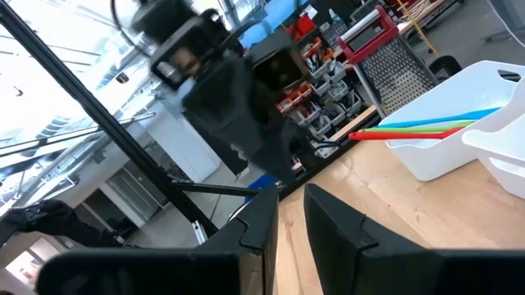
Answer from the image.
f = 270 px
Would a 10 cm advance of the TCP along its approach vector fall short of the red utensil? Yes
Which way is the red utensil from the gripper, left or right? Right
